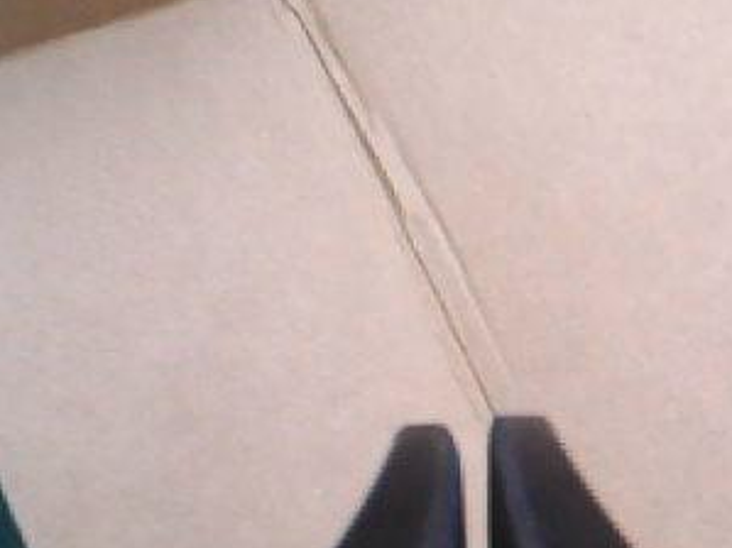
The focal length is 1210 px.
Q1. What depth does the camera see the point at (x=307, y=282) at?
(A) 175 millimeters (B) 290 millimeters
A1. (B)

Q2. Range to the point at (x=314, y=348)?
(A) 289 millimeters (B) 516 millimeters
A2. (A)

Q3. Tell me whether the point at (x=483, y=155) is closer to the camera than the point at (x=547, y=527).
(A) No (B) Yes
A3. (A)

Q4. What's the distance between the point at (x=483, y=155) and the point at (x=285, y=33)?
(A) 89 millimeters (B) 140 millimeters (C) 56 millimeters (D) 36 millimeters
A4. (C)

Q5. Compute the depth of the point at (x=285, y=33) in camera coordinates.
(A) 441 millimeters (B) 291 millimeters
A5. (B)

